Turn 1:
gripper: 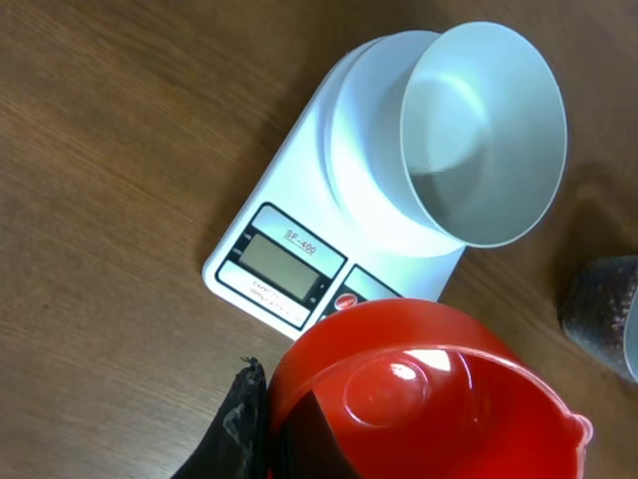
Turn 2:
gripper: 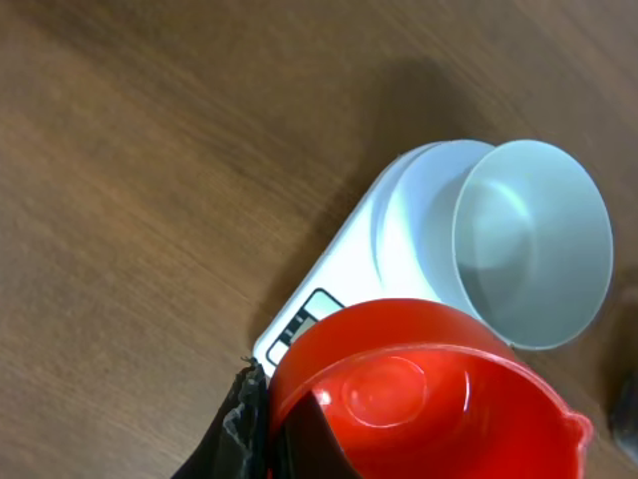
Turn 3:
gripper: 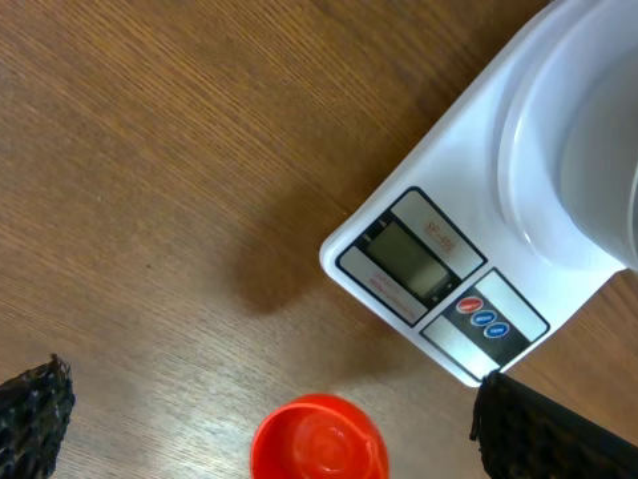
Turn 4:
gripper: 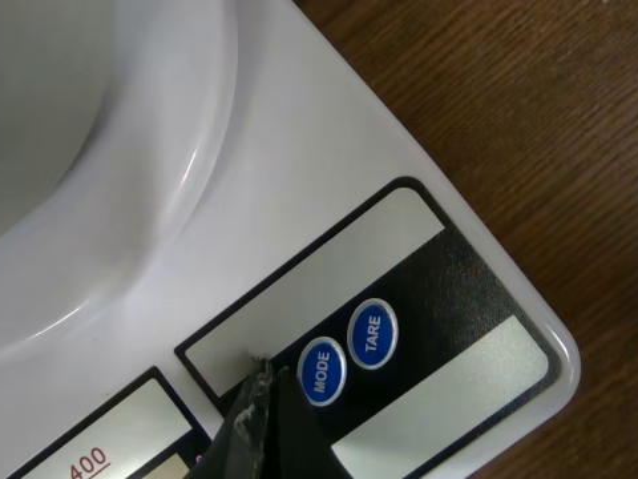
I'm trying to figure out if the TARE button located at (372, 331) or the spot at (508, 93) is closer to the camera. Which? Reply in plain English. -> The TARE button located at (372, 331) is closest.
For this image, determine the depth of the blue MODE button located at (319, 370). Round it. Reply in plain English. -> Maybe 10 centimeters.
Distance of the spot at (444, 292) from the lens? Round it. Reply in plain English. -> Around 10 centimeters.
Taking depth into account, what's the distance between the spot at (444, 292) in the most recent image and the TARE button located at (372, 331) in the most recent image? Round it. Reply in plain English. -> It's about 2 centimeters.
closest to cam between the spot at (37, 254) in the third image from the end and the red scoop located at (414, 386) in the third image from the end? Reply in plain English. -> Pretty sure it's the red scoop located at (414, 386) in the third image from the end.
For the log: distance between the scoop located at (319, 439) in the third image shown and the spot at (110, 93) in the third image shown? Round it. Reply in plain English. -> My estimate is 18 centimeters.
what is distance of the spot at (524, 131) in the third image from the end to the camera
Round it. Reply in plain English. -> Maybe 38 centimeters.
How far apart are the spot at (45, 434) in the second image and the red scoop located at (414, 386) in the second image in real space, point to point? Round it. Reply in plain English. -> approx 22 centimeters
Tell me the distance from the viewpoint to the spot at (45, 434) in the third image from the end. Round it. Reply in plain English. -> 22 centimeters, roughly.
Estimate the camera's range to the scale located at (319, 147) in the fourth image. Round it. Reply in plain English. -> 10 centimeters.
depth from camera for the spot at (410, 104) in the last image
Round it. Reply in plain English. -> Maybe 12 centimeters.
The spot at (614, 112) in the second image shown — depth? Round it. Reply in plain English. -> Somewhere near 43 centimeters.
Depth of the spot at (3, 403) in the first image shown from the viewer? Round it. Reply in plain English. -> 21 centimeters or so.
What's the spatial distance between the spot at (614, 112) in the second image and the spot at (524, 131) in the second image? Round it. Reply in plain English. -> 12 centimeters
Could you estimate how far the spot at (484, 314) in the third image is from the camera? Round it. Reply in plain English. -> It's roughly 26 centimeters from the lens.
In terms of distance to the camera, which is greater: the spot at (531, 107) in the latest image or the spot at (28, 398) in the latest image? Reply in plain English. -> Looks like the spot at (531, 107) in the latest image.
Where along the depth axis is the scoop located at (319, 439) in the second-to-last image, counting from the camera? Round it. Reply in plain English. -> It's 19 centimeters away.
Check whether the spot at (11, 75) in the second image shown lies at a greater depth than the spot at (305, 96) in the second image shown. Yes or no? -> no
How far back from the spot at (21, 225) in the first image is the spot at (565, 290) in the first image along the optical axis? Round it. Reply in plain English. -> by 20 centimeters
